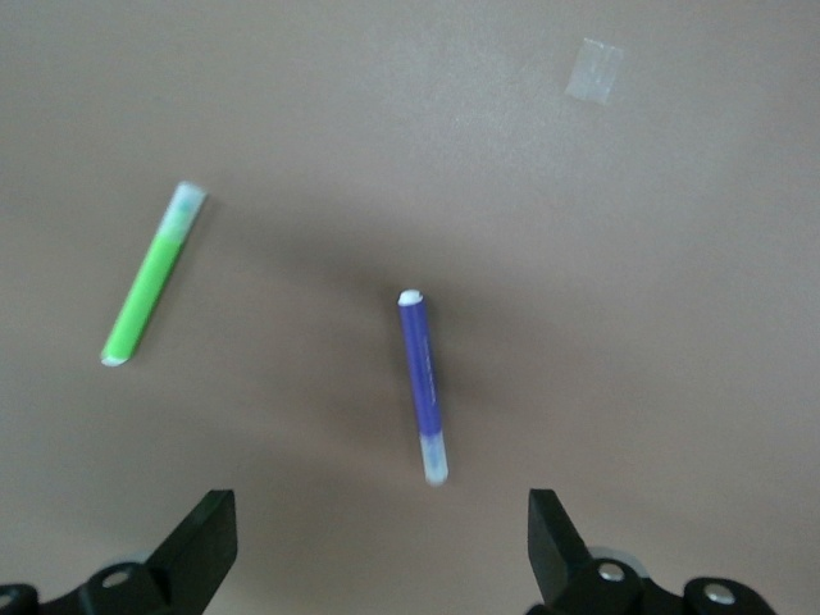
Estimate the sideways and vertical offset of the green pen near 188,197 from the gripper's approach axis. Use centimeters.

left: 12.8 / up: 12.0

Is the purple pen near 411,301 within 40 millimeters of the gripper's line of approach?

no

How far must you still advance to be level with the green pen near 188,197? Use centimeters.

14.9

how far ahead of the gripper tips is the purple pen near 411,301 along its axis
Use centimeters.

14.7

